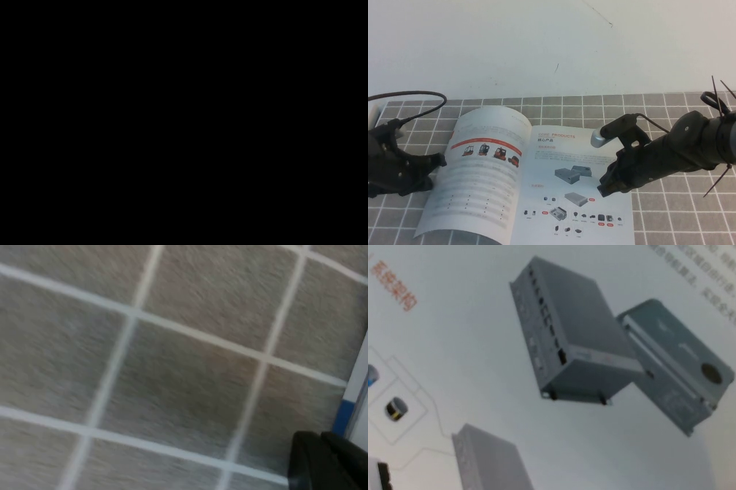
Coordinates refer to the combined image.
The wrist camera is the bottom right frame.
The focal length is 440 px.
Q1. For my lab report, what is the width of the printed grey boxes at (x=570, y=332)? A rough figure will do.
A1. 3 cm

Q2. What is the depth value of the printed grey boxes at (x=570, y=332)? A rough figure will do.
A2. 14 cm

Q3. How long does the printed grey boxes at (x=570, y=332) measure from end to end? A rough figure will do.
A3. 5 cm

